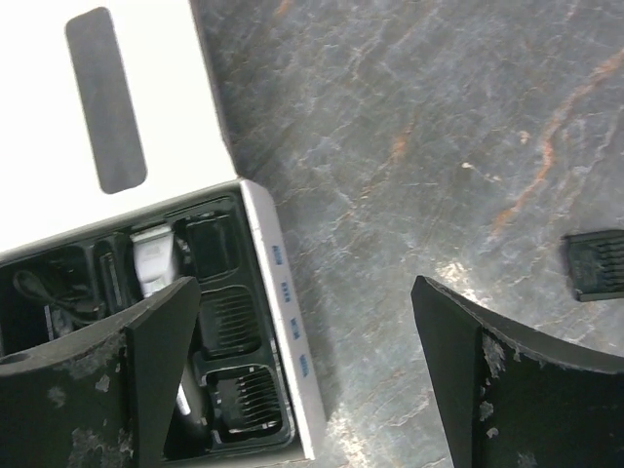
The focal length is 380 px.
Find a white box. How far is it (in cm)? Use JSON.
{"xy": [57, 204], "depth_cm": 31.3}
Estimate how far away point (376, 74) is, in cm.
32.5
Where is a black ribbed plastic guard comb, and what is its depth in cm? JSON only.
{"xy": [595, 253], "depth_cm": 27.6}
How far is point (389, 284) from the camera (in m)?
0.31
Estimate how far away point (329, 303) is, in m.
0.32
